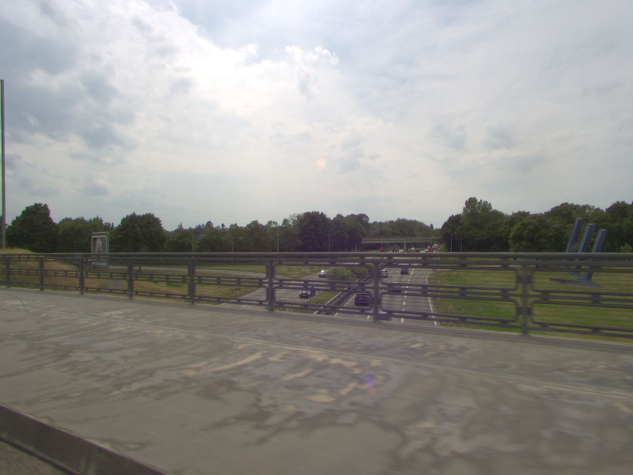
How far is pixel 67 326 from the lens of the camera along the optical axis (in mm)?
7335

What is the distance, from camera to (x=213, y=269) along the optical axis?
8.93m

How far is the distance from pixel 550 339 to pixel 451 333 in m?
8.60

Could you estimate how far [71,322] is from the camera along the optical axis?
7571 millimetres

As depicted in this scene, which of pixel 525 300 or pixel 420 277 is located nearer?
pixel 525 300

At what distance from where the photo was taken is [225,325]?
6949mm

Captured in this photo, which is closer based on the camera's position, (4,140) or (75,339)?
(75,339)

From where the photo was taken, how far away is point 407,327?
134 feet

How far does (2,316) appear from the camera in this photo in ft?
28.2

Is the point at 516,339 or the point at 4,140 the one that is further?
the point at 4,140

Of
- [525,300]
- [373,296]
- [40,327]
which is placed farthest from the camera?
[40,327]

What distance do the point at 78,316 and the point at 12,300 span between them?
146 inches

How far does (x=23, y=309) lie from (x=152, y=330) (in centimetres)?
423

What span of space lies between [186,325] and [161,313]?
146cm

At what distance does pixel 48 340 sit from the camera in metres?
6.28

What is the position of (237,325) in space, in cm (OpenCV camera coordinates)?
(-126, 135, 700)

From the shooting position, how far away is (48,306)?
31.6ft

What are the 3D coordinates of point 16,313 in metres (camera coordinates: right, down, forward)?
(-5.86, 1.43, 8.78)

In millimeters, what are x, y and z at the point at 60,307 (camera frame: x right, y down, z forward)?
(-5402, 1416, 9443)

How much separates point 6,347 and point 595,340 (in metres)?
42.3

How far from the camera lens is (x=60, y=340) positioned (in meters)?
6.29

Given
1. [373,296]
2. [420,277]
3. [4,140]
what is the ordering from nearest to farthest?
1. [420,277]
2. [373,296]
3. [4,140]

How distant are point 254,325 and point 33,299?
275 inches
